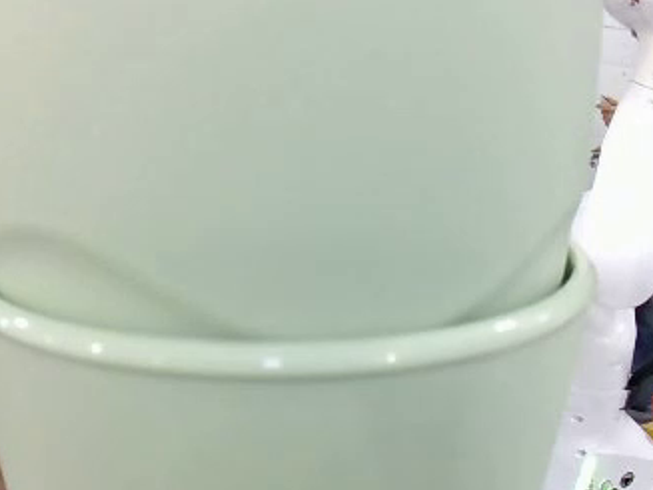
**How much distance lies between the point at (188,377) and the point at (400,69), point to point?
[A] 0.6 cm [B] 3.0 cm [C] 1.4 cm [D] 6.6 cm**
B

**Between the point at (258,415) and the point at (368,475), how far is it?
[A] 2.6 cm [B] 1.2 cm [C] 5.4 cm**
B

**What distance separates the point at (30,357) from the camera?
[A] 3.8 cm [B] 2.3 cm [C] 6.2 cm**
C

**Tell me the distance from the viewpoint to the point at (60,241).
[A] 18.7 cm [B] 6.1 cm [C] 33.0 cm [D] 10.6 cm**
B

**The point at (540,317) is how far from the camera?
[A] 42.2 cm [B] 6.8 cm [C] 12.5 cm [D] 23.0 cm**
B

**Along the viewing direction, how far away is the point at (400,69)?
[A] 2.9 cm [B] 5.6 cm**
B

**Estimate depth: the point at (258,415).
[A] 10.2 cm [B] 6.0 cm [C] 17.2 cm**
B

